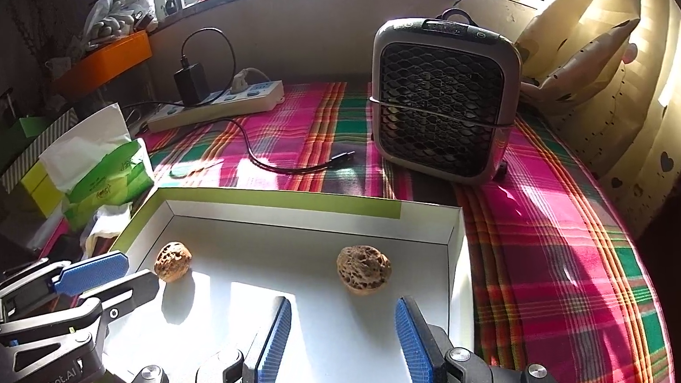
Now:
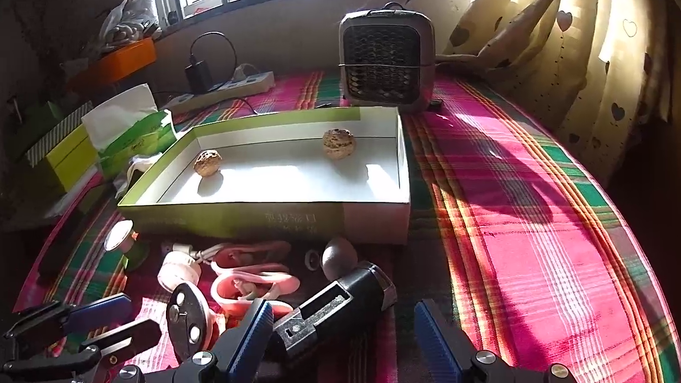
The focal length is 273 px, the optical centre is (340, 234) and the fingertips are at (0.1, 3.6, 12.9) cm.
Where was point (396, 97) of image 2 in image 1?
[451, 165]
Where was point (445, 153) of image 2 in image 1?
[513, 282]
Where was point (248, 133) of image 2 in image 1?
[235, 209]
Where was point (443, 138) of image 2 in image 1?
[509, 244]
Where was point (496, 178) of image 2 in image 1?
[568, 331]
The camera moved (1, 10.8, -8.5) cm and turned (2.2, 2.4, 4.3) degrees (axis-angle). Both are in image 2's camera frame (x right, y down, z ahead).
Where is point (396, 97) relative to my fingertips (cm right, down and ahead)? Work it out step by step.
Match in image 1: (451, 165)
Lens distortion: too large to triangulate
Estimated depth ≈ 29.1 cm
Right of the camera ≈ 6.7 cm
Down from the camera ≈ -16.3 cm
From the fingertips = (right, down, depth) - fingertips = (6.7, -16.3, 29.1) - (0.1, 3.6, 12.9) = (6.6, -19.9, 16.2) cm
Between the fingers? no
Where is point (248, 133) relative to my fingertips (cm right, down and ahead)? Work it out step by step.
Match in image 1: (235, 209)
Lens distortion: too large to triangulate
Estimated depth ≈ 27.9 cm
Right of the camera ≈ -10.3 cm
Down from the camera ≈ -11.4 cm
From the fingertips = (right, down, depth) - fingertips = (-10.3, -11.4, 27.9) - (0.1, 3.6, 12.9) = (-10.4, -15.0, 15.0) cm
Between the fingers? no
